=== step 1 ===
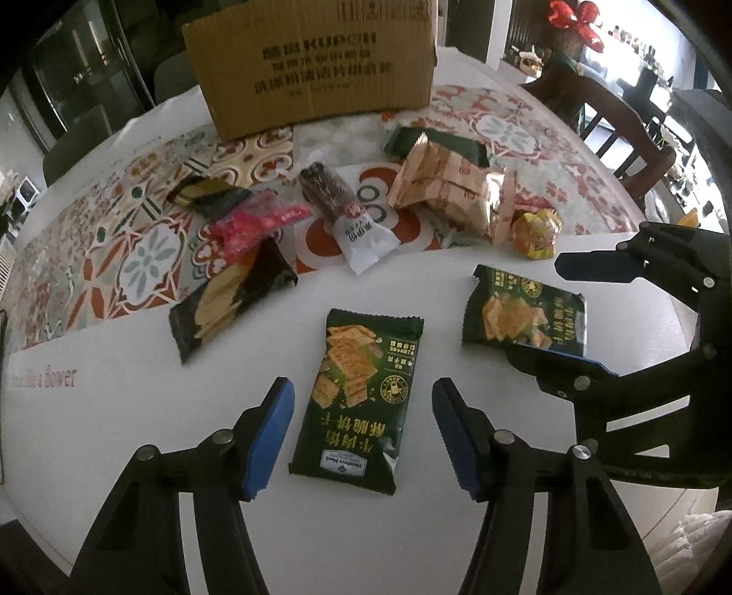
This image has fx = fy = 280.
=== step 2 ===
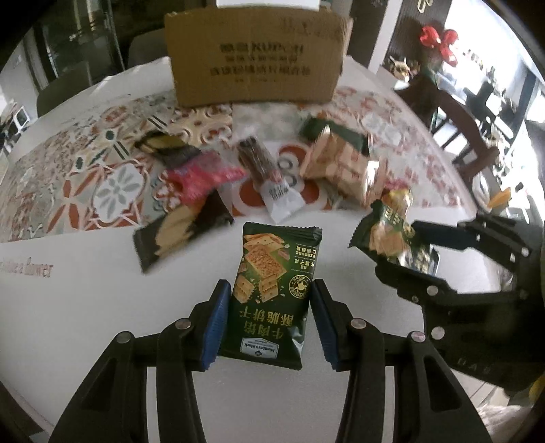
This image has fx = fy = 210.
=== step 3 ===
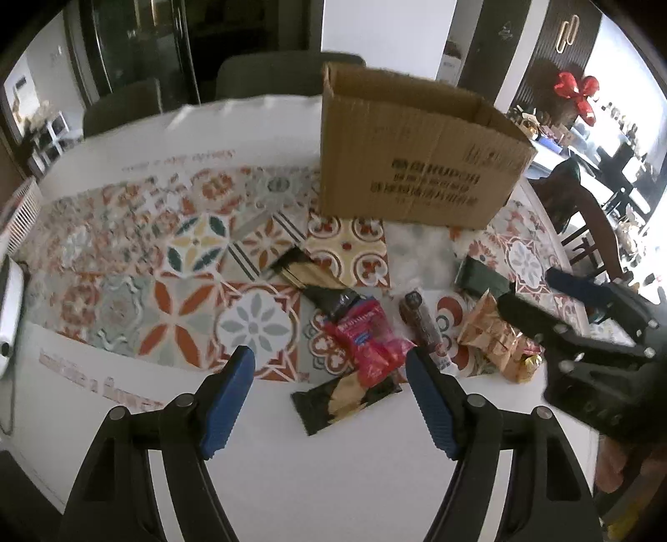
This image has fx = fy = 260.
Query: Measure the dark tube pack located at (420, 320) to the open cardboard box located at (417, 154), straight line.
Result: Approximately 15.8 cm.
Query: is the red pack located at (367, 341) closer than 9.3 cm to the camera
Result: No
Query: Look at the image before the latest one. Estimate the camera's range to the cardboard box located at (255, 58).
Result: Its depth is about 19.4 cm.
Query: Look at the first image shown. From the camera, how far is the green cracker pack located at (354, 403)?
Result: I'd say 12.5 cm.
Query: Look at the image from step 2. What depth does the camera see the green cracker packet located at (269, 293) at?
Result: Close to 11.4 cm.
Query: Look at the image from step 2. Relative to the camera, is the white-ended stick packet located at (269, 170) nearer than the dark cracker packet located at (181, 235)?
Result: No
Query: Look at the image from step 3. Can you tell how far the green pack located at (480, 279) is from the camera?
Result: About 26.4 cm.
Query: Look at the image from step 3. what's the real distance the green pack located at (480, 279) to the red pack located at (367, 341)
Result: That's roughly 16.3 cm.
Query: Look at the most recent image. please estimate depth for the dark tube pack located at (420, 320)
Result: Close to 23.2 cm.
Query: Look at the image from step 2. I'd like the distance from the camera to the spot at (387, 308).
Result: Depth: 15.0 cm.
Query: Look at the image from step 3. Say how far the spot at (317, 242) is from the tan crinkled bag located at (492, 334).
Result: Somewhere around 21.2 cm.
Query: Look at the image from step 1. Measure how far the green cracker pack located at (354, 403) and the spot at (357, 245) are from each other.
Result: ~8.8 cm
